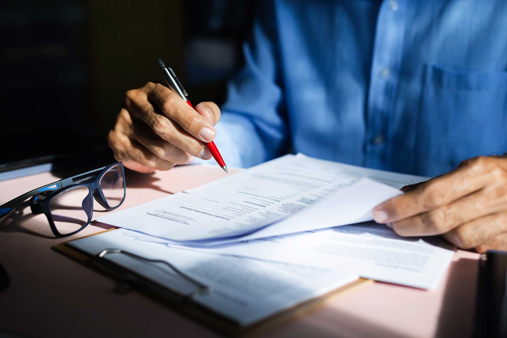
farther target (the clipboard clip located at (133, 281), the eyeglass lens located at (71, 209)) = The eyeglass lens
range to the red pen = 53 cm
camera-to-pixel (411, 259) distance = 37 cm
